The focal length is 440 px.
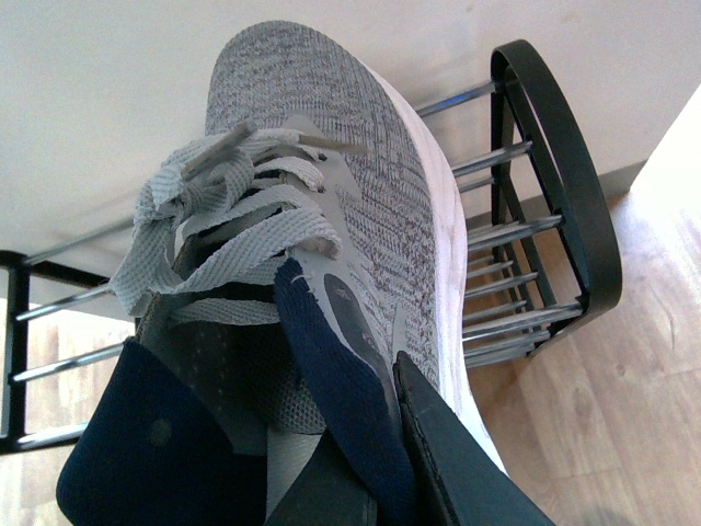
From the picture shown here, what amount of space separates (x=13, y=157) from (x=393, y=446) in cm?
41.9

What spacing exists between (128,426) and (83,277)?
47.7 centimetres

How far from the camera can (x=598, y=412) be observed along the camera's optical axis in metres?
0.680

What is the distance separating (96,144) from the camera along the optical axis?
1.180 ft

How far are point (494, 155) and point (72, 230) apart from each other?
1.430ft

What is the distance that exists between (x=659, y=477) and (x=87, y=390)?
3.588ft

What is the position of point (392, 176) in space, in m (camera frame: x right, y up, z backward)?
(0.013, 0.029, -0.139)

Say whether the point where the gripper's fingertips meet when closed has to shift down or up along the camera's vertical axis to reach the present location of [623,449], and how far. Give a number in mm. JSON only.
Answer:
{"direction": "down", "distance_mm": 254}

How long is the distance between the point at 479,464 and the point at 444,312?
6.6 cm

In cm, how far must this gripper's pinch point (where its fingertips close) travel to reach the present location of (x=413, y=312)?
2.6

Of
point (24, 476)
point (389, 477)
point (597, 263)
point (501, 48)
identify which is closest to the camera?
point (389, 477)

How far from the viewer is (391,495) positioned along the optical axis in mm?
63

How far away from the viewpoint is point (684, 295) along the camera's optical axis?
2.254 ft

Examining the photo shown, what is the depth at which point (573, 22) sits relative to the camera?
35.9cm

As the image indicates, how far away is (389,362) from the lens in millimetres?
85

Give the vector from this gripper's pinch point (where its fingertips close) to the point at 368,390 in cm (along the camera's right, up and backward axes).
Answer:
(-0.5, 0.3, 3.2)

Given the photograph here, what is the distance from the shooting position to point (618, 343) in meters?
0.697

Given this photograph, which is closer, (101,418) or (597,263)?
(101,418)

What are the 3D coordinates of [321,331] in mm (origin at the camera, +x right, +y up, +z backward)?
(-5, -10, -72)

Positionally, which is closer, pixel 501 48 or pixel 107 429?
pixel 107 429

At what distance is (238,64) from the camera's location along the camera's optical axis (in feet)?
0.600

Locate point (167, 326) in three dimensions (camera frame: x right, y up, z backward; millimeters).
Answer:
(-39, -12, -92)

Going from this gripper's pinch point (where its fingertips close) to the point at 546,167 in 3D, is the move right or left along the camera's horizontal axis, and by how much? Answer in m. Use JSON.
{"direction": "right", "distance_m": 0.118}

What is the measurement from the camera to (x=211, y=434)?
93 mm

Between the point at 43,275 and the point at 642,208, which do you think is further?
the point at 642,208

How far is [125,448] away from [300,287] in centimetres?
4.8

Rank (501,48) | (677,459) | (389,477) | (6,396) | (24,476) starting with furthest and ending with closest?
(24,476) > (677,459) > (6,396) > (501,48) > (389,477)
